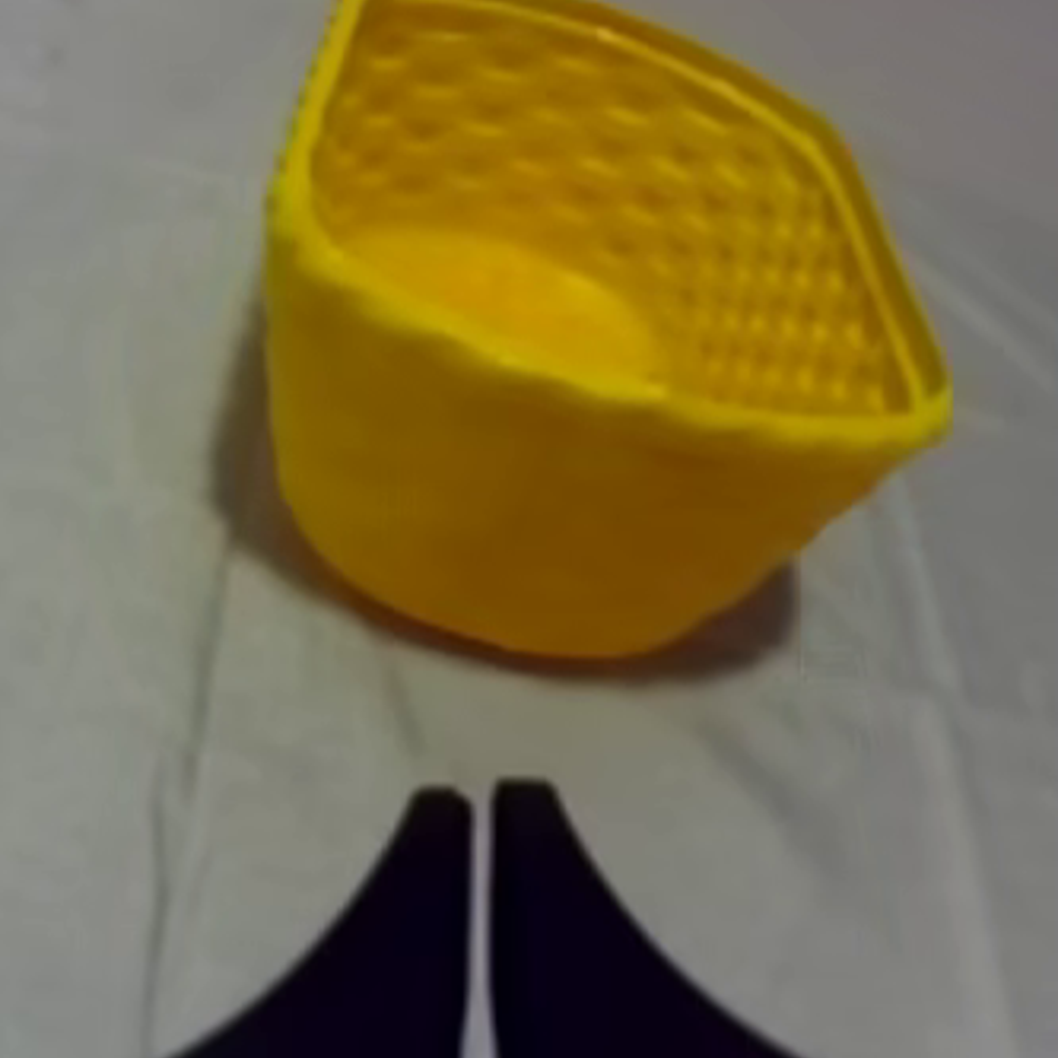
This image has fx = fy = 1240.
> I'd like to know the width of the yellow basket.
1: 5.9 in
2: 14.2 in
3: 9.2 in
1
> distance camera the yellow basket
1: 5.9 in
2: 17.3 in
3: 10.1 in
2
